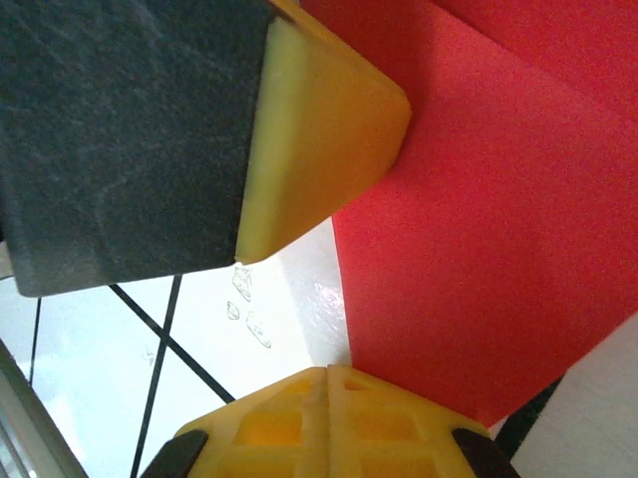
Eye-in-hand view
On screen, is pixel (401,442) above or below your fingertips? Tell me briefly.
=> In the picture, pixel (401,442) is below the fingertips.
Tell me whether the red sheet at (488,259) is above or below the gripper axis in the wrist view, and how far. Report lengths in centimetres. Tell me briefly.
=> Roughly 3.7 cm up.
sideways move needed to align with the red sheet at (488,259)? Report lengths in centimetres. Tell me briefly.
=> Best guess: 2.9 cm right.
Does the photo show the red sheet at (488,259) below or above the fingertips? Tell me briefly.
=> In the photo, the red sheet at (488,259) is above the fingertips.
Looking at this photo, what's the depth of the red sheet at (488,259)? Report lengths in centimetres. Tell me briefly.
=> 7.2 cm, roughly.
